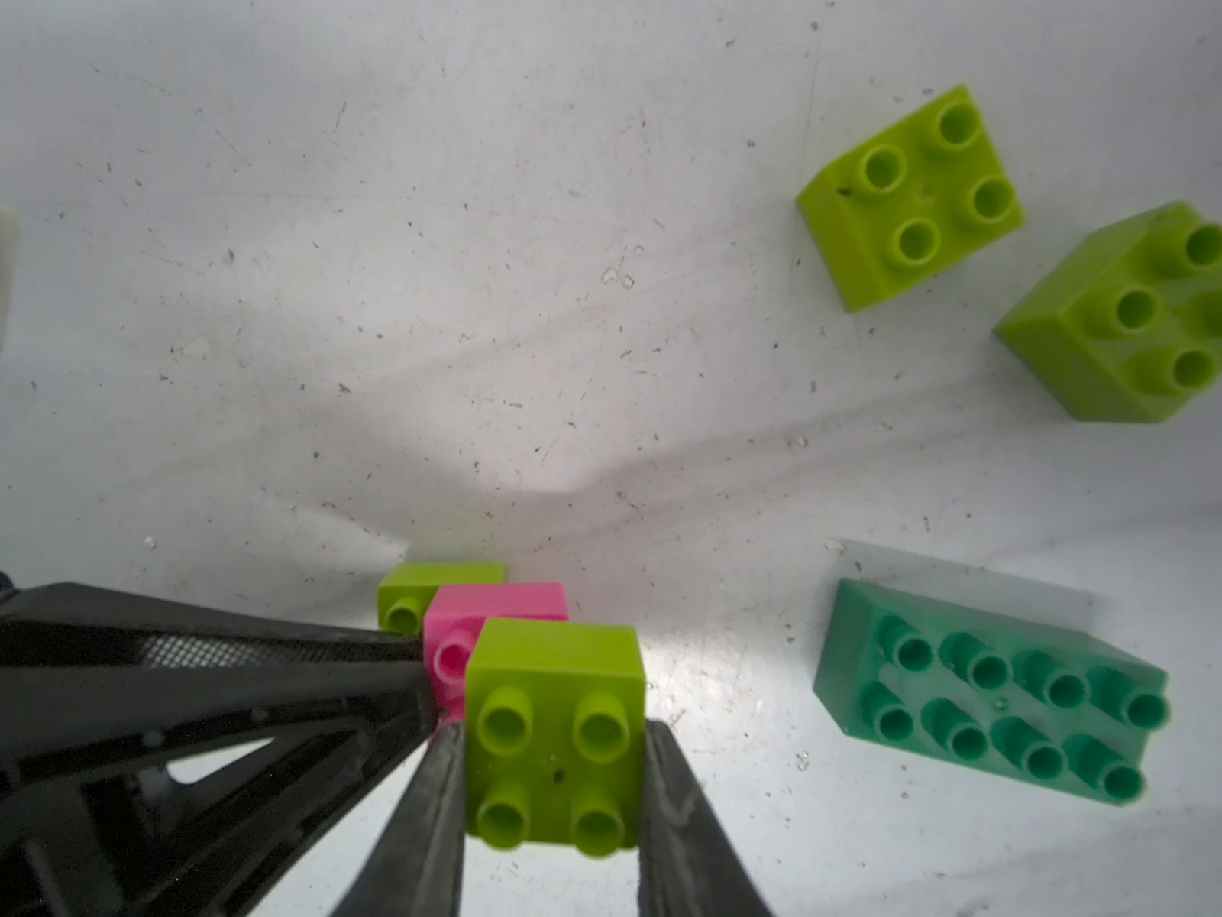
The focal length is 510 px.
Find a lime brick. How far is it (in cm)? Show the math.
Pixel: (913, 199)
Opposite edges: (874, 137), (943, 269)
Span in the image = √((943 - 874)² + (269 - 137)²) = 149 px
Real span ≈ 3.1 cm
Depth = focal length · real span / span in the image = 510 · 3.1 / 149 = 10.6 cm
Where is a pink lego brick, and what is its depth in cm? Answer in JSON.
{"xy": [465, 606], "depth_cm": 11.5}
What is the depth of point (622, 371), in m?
0.140
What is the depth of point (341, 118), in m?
0.144
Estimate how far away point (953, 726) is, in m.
0.115
